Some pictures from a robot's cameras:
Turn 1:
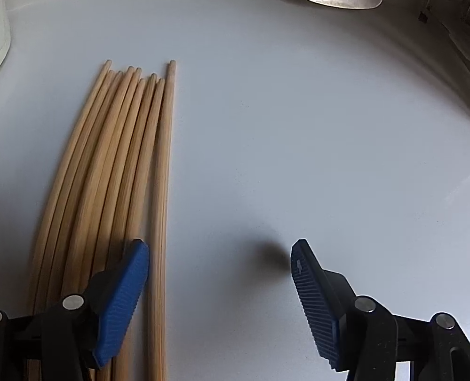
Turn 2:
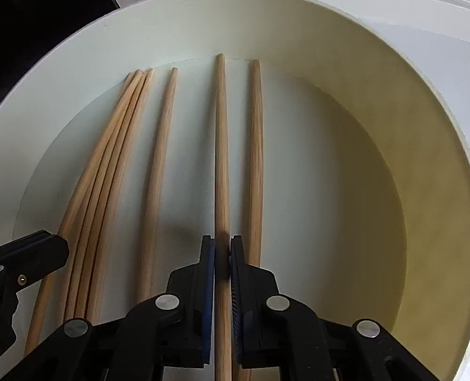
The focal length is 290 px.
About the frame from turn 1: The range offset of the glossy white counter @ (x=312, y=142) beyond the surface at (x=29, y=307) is 5.5 centimetres.
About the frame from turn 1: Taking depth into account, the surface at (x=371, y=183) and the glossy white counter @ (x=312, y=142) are 4.0 centimetres apart.
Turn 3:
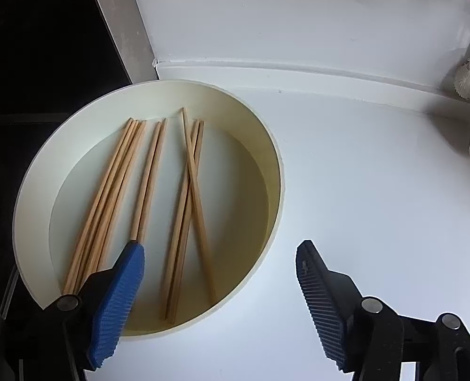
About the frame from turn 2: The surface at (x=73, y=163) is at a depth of 18.2 centimetres.
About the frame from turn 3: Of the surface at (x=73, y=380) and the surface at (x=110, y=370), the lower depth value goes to the surface at (x=73, y=380).
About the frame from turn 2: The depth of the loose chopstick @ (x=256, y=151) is 15.7 centimetres.
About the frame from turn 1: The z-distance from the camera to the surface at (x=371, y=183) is 14.8 centimetres.
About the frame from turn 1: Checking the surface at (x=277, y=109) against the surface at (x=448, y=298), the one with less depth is the surface at (x=448, y=298).
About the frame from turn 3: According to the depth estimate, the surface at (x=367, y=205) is 30.7 centimetres from the camera.
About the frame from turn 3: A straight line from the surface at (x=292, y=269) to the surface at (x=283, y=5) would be 30.4 centimetres long.
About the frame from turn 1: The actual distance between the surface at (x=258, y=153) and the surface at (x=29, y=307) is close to 14.4 centimetres.
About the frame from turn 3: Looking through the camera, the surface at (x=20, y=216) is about 24.9 centimetres away.
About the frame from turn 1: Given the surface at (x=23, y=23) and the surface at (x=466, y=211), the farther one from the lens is the surface at (x=23, y=23).
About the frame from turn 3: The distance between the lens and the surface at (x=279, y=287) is 27.3 centimetres.
